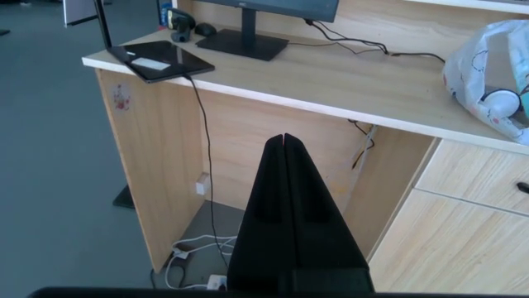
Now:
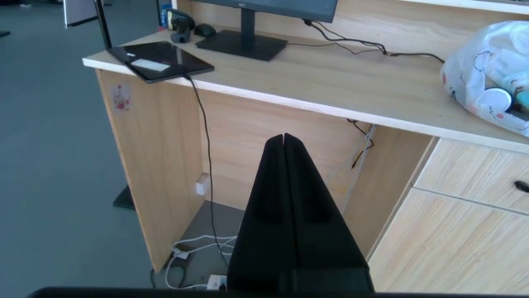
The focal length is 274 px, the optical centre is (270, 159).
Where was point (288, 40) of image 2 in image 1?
[289, 40]
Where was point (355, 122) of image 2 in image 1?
[355, 123]
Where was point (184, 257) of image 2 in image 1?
[184, 256]
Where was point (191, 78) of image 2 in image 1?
[191, 78]
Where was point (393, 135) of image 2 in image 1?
[394, 135]
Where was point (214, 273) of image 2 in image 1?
[214, 273]
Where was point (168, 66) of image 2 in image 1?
[168, 65]
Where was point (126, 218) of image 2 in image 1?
[126, 218]
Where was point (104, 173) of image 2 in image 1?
[104, 172]
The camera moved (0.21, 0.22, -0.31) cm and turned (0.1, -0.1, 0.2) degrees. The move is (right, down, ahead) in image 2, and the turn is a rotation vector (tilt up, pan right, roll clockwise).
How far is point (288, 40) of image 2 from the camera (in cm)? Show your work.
Match in image 1: (289, 40)
Lens distortion: small
With the camera's turn undone = (289, 40) rotated by (-0.1, 0.1, -0.2) degrees = (289, 40)
Shift in x = 289 - 288 = 1 px, too small to triangulate
Depth by eye ≈ 87.4 cm
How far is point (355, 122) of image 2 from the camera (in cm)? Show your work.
Match in image 1: (355, 123)
Lens distortion: small
With the camera's turn undone = (355, 123) rotated by (-0.1, 0.1, -0.2) degrees = (355, 123)
Shift in y = 123 - 122 = 1 px, too small to triangulate
Depth by eye ≈ 105.4 cm
